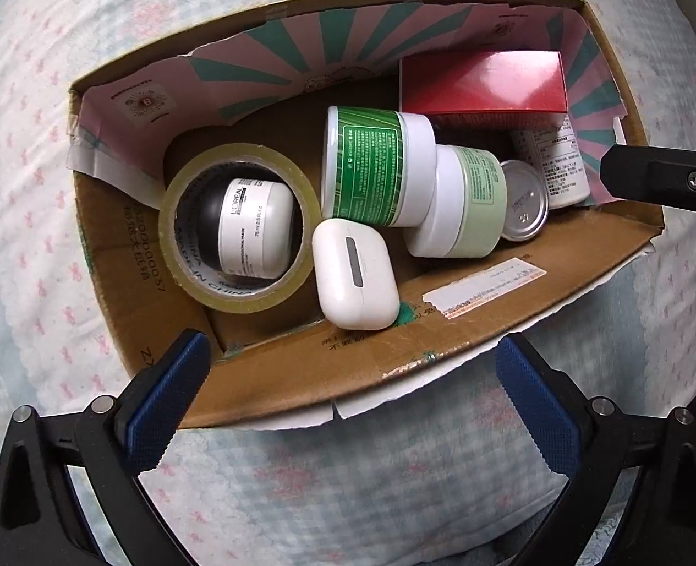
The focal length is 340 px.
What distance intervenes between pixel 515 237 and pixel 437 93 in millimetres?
100

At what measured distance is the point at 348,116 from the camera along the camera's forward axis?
15.4 centimetres

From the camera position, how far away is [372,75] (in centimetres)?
19.2

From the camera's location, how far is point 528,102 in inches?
5.84

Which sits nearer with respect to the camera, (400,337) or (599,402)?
(599,402)

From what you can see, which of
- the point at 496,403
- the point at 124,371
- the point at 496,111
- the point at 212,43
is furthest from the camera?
the point at 496,403

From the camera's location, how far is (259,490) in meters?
0.235

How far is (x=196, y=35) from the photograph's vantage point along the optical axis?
10.8 centimetres

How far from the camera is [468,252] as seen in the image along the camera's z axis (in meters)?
0.179

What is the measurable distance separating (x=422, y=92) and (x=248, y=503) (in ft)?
1.098

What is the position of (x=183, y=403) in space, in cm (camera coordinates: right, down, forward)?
(-5.1, 3.9, 9.3)

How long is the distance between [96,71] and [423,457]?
0.326 metres

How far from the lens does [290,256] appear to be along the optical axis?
0.581ft

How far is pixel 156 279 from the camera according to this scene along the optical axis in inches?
6.39

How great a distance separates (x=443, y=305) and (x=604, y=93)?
178mm

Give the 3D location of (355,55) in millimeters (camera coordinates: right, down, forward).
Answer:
(4, -129, 163)

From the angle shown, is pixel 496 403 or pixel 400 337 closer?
pixel 400 337

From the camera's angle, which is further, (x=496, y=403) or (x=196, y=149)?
(x=496, y=403)

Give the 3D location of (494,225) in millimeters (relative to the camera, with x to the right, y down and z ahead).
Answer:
(78, -29, 167)

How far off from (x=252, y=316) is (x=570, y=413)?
189mm

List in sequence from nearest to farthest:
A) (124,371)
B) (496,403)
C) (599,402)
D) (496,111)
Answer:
1. (599,402)
2. (496,111)
3. (124,371)
4. (496,403)

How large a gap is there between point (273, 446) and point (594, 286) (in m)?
0.236

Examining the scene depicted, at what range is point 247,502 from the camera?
0.775 ft
